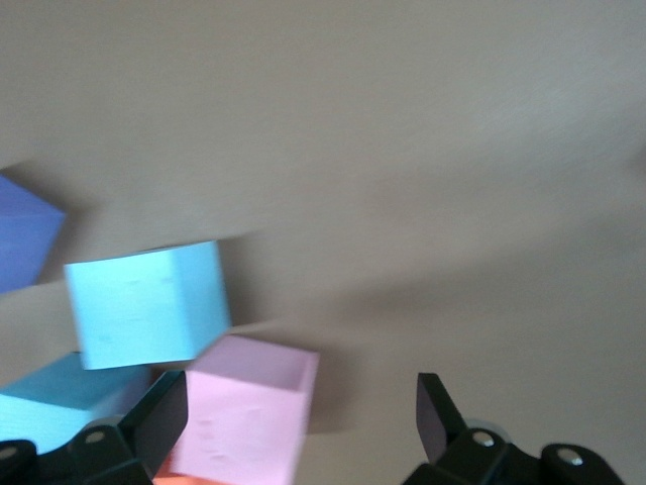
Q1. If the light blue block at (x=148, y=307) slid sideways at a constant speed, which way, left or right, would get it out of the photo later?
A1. right

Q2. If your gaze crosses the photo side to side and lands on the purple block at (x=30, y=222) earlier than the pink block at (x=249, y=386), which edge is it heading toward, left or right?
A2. right

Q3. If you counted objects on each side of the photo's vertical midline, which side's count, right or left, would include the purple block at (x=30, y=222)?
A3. left

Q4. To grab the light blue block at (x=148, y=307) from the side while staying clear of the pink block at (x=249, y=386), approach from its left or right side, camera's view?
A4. left

